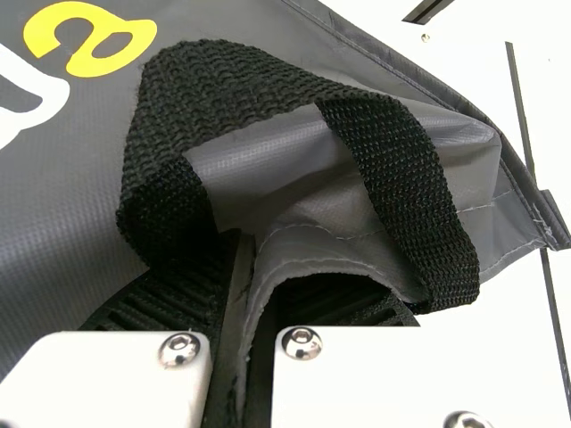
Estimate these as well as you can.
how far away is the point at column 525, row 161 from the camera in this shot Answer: 49.4cm.
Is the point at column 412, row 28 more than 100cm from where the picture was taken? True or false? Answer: False.
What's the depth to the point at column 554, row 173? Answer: 51.6cm.
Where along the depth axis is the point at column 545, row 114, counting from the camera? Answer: 52.7cm.
